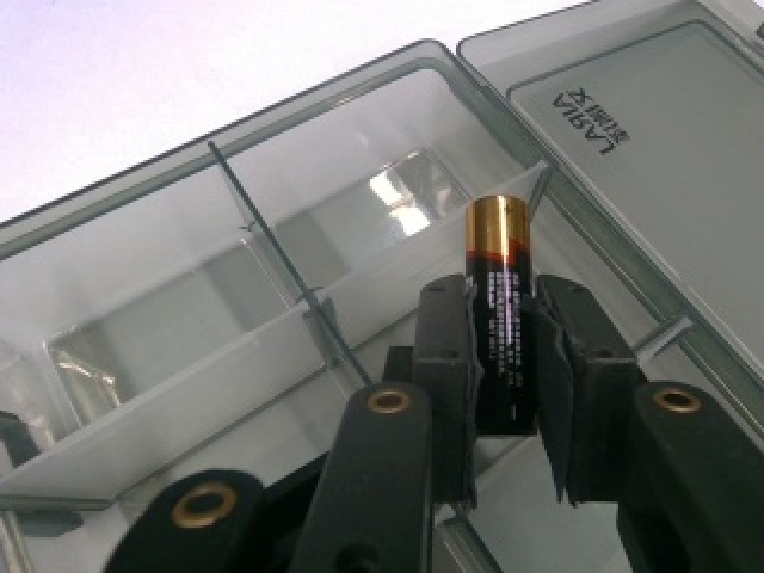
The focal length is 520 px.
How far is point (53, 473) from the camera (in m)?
0.095
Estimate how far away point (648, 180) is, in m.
0.164
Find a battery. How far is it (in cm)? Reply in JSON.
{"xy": [500, 287], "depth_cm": 9.3}
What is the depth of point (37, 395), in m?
0.132
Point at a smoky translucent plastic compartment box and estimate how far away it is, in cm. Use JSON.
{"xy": [182, 309], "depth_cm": 14.5}
